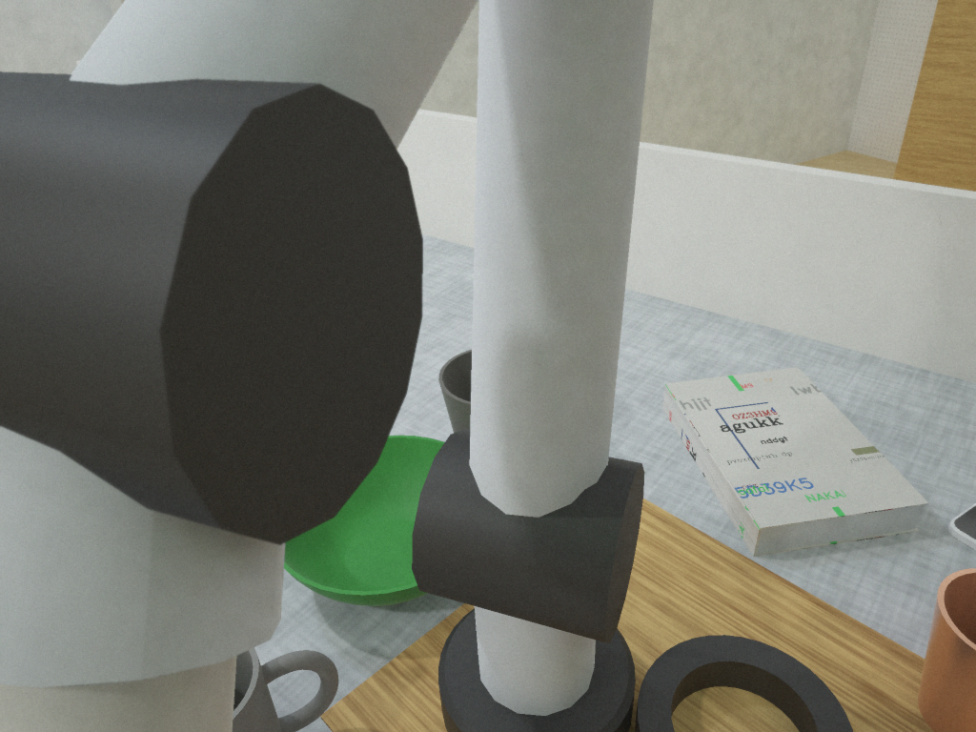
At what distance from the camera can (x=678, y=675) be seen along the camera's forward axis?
16.72 inches

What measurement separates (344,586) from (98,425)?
432 millimetres

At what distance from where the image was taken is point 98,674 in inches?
4.85

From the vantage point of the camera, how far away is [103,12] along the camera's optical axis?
2.03 metres

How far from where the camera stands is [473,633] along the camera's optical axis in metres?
0.44

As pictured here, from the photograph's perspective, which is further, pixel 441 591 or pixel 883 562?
pixel 883 562

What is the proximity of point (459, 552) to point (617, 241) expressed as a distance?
0.15 m

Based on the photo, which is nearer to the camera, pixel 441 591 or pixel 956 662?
pixel 441 591

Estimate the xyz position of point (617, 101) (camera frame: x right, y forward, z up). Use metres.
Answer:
(0.047, 0.271, 0.096)

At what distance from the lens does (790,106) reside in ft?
11.69

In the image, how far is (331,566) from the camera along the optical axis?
535 millimetres

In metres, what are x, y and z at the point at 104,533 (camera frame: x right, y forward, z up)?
(-0.064, 0.125, -0.028)

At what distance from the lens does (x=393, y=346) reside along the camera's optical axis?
17.0 centimetres

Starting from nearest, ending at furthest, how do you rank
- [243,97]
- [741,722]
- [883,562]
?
[243,97] < [741,722] < [883,562]

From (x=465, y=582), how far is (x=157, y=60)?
261 millimetres

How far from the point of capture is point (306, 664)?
1.294 feet

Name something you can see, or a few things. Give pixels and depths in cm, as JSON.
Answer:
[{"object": "book", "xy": [788, 462], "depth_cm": 57.5}]

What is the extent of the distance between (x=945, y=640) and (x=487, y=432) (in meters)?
0.27
